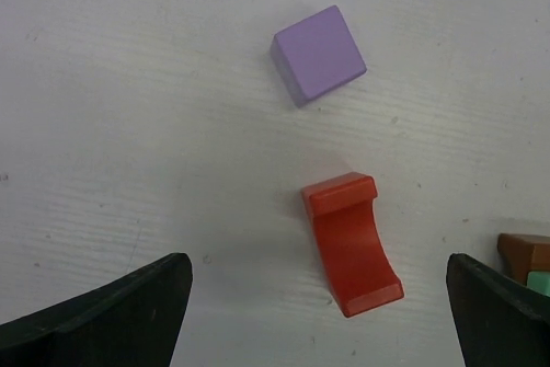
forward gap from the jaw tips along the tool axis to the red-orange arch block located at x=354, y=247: 4 centimeters
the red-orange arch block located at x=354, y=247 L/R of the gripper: right
